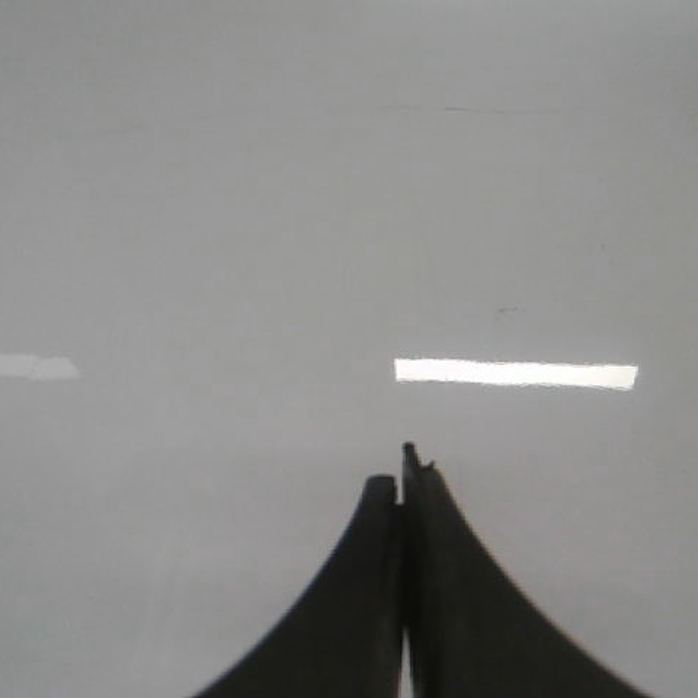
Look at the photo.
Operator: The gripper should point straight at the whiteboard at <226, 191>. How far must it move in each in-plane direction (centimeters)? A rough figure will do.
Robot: left 9 / up 1
